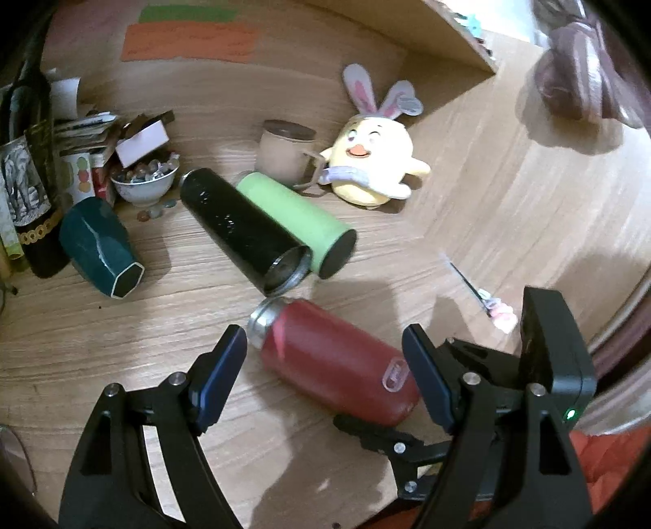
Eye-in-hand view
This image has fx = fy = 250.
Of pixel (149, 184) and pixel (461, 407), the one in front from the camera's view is pixel (461, 407).
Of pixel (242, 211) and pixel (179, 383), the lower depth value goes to pixel (179, 383).
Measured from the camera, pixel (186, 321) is 196 mm away.
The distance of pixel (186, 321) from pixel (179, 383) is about 147 mm.
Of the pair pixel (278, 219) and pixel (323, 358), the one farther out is pixel (278, 219).
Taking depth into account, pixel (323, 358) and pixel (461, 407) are 101 mm apart.
